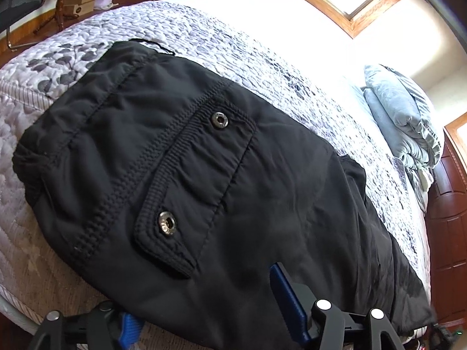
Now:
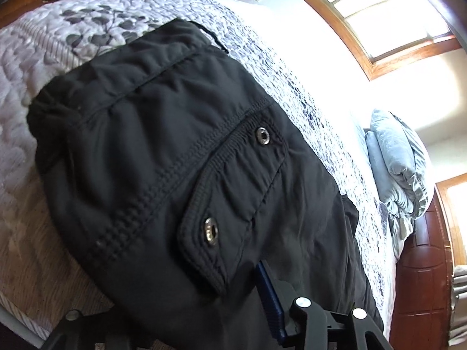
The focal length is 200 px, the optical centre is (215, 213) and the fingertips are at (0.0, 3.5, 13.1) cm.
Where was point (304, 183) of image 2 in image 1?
[284, 153]
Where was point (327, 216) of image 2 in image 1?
[323, 180]
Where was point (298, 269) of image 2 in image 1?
[298, 240]
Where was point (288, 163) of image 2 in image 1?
[260, 138]
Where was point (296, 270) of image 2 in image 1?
[295, 241]
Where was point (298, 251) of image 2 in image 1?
[296, 221]
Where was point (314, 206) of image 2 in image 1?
[303, 172]
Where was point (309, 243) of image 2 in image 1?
[307, 212]
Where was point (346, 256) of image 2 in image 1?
[355, 217]
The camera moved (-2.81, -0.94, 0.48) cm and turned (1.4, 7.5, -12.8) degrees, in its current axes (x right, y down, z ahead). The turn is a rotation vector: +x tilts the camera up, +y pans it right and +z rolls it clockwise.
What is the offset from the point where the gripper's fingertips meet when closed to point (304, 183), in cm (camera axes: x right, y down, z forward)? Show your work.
Same point in image 1: (284, 153)
Lens distortion: small
Without the rotation = (284, 153) rotated by (-1.4, -7.5, 12.8) degrees = (266, 174)
Shift in x = 266 - 304 = -38 px
Pixels from centre = 266 - 215 = 51 px
Depth = (focal length × move right - pixels from centre × move ahead) / shift = (200 × (-2.81) - 51 × 0.48) / (-38) = (-562 - 24.48) / (-38) = -586.48 / (-38) = 15.4 cm
Right of the camera ≈ 7.4 cm
Down from the camera ≈ -2.4 cm
Offset = (right, down, depth) - fingertips = (7.4, -2.4, 15.4) - (0.0, 3.5, 13.1) = (7.4, -5.9, 2.3) cm
Would closing now pinch that exact spot? no
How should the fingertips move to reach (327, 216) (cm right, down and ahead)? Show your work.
Same point in image 1: (323, 180)
Lens distortion: significant, but it mostly cancels in the depth
Without the rotation = (323, 180) rotated by (-1.4, -7.5, 12.8) degrees = (295, 207)
Shift in x = 295 - 327 = -32 px
Pixels from centre = 295 - 215 = 80 px
Depth = (focal length × move right - pixels from centre × move ahead) / shift = (200 × (-2.81) - 80 × 0.48) / (-32) = (-562 - 38.4) / (-32) = -600.4 / (-32) = 18.8 cm
Right of the camera ≈ 11.9 cm
Down from the camera ≈ 0.4 cm
Offset = (right, down, depth) - fingertips = (11.9, 0.4, 18.8) - (0.0, 3.5, 13.1) = (11.9, -3.1, 5.7) cm
Would closing now pinch that exact spot? no
